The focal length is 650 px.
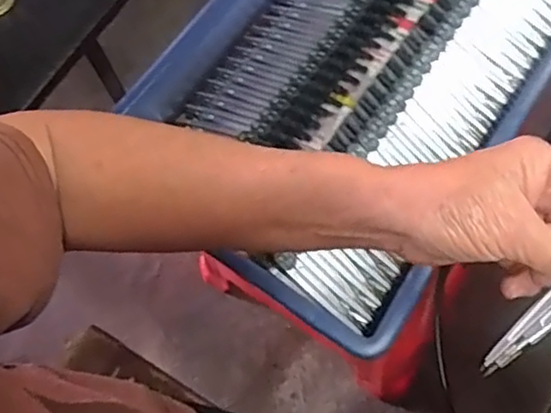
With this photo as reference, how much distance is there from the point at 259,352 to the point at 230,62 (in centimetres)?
51.8

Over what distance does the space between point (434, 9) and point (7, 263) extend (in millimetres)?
450

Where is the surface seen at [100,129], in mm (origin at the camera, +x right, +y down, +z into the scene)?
(-92, -40, 338)

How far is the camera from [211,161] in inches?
12.78

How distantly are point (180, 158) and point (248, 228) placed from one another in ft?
0.163

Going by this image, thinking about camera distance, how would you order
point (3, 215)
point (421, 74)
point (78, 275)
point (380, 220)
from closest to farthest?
point (3, 215) → point (380, 220) → point (421, 74) → point (78, 275)

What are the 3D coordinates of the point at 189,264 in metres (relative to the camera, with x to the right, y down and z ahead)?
(-0.133, 0.089, 1.011)

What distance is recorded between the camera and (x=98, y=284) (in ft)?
3.277

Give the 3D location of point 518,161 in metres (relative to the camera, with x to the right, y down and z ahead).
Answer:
(0.110, -0.021, 0.294)

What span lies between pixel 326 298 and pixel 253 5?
0.920 feet

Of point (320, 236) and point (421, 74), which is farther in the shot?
point (421, 74)

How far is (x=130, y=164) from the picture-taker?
32.8cm

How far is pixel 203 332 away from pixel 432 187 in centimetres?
75.2

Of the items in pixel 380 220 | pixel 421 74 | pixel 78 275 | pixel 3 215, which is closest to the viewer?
pixel 3 215

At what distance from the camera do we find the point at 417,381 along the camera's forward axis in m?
0.930

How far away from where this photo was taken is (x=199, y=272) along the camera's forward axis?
1.013 metres

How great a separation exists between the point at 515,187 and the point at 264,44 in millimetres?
361

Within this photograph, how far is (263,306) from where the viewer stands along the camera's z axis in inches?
38.95

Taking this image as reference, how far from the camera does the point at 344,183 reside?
1.002ft

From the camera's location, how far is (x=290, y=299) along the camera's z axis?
460 millimetres

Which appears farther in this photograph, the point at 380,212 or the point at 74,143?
the point at 74,143

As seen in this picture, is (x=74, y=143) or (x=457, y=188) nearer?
(x=457, y=188)

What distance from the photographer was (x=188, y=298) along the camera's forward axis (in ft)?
3.308
